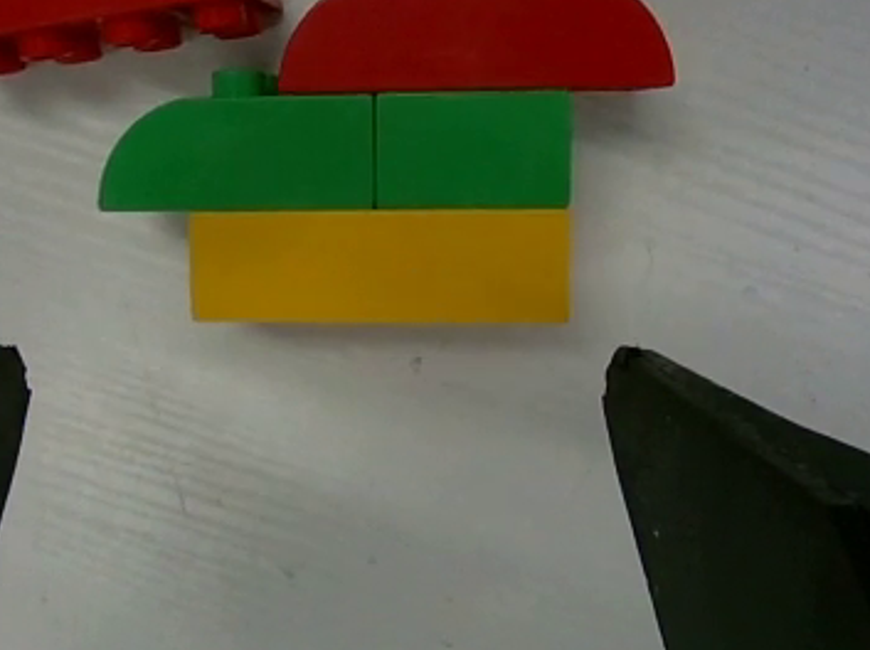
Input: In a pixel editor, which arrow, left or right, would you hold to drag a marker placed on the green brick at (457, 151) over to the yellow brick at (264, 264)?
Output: left
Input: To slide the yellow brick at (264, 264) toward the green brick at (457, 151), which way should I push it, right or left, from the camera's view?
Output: right
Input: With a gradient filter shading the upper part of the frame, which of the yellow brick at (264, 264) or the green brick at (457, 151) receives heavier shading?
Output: the green brick
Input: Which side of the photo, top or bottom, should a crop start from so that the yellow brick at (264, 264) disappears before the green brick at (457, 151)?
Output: bottom
